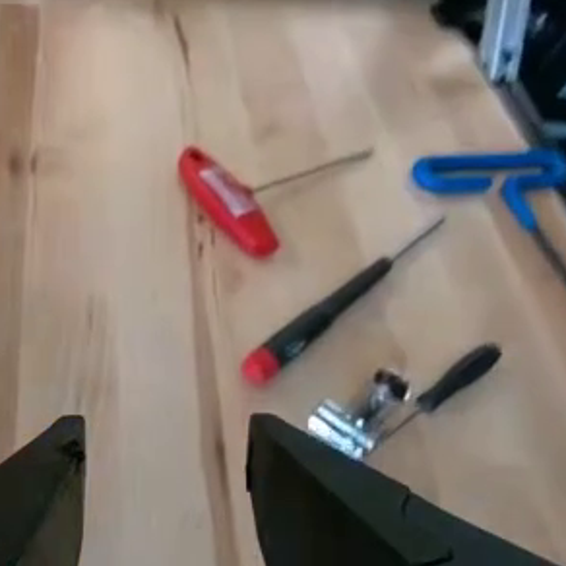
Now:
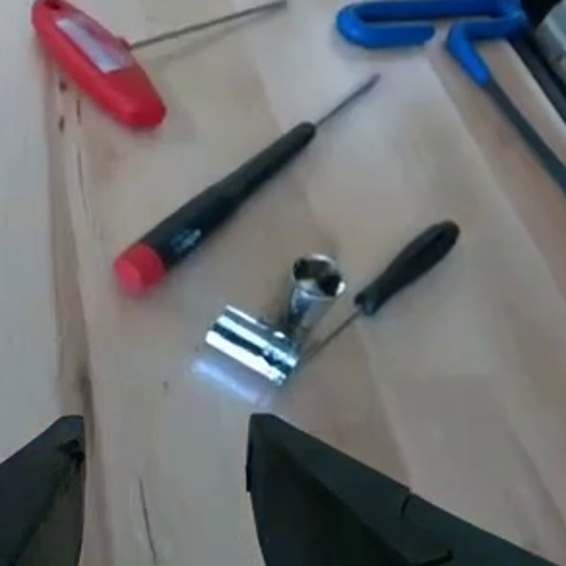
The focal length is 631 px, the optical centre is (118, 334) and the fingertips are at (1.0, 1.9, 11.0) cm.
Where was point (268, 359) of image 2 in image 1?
[352, 442]
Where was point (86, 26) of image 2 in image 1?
[221, 176]
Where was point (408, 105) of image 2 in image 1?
[467, 244]
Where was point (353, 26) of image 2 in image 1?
[426, 176]
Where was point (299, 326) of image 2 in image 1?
[375, 418]
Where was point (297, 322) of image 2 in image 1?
[374, 416]
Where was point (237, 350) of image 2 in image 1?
[330, 433]
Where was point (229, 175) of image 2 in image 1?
[327, 297]
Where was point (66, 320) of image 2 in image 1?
[206, 402]
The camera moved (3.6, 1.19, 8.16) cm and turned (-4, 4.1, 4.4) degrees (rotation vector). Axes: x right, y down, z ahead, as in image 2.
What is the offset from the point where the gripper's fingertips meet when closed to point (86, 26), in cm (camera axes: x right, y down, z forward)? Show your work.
Same point in image 1: (221, 176)
Lens distortion: small
Corrected for the turn = (221, 176) rotated by (4, -4.1, -4.4) degrees = (163, 124)
Parallax in y = 124 - 26 = 98 px
Pixels from centre = 124 - 334 = -210 px
Depth = (focal length * move down - pixels from centre * move ahead) / parallax = (631 * 1.19 - (-210) * 8.16) / 98 = (750.89 - (-1713.6)) / 98 = 2464.49 / 98 = 25.1 cm
Right of the camera ~ -1.3 cm
Down from the camera ~ -12.4 cm
From the fingertips = (right, down, depth) - fingertips = (-1.3, -12.4, 25.1) - (1.0, 1.9, 11.0) = (-2.3, -14.3, 14.1) cm
Between the fingers? no
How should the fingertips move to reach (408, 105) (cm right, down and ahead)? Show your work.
Same point in image 1: (467, 244)
Lens distortion: small
Corrected for the turn = (467, 244) rotated by (4, -4.1, -4.4) degrees = (405, 178)
Parallax in y = 178 - 105 = 73 px
Pixels from centre = 178 - 334 = -156 px
Depth = (focal length * move down - pixels from centre * move ahead) / parallax = (631 * 1.19 - (-156) * 8.16) / 73 = (750.89 - (-1272.96)) / 73 = 2023.85 / 73 = 27.7 cm
Right of the camera ~ 12.9 cm
Down from the camera ~ -10.2 cm
From the fingertips = (right, down, depth) - fingertips = (12.9, -10.2, 27.7) - (1.0, 1.9, 11.0) = (11.9, -12.1, 16.7) cm
Between the fingers? no
